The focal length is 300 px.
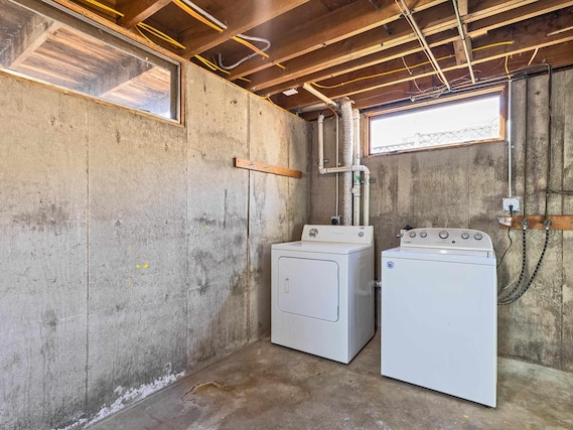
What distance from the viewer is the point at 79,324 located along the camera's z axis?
5.68 feet

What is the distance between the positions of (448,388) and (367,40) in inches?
97.4

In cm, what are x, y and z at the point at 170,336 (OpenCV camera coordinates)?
(-83, 88, 217)

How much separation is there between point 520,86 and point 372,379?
2671 mm

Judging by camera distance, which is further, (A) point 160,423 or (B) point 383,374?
(B) point 383,374

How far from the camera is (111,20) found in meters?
1.90

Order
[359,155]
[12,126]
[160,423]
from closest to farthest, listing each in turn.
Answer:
[12,126] < [160,423] < [359,155]

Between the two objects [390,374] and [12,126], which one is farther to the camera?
[390,374]

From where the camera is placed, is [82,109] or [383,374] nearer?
[82,109]

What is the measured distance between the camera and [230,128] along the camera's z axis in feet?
8.60

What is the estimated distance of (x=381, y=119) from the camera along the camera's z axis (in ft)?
10.5

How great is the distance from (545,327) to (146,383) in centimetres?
307

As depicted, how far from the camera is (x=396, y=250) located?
232 cm

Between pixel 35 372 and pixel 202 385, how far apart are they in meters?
1.00

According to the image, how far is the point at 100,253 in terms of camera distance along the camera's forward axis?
1.81 metres

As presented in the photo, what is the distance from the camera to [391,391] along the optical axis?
2.06m

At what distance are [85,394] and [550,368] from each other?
3318mm

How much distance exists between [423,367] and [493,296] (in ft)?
2.29

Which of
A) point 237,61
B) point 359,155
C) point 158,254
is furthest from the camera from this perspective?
point 359,155

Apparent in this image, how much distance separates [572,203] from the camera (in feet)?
7.29

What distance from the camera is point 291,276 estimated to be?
8.84 ft

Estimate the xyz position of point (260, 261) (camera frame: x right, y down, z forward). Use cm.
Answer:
(-25, 46, 293)

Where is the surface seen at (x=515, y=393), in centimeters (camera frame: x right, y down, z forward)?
(158, 123, 199)
